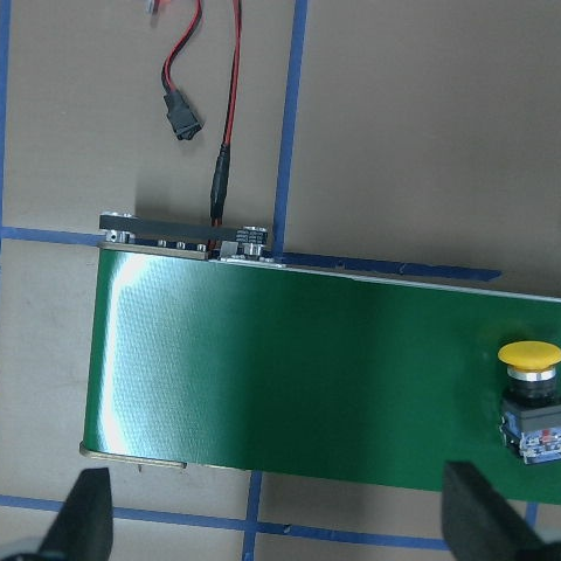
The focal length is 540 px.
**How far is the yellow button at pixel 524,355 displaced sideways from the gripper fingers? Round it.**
Just about 19 centimetres right.

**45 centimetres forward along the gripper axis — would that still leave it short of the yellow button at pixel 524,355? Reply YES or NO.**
NO

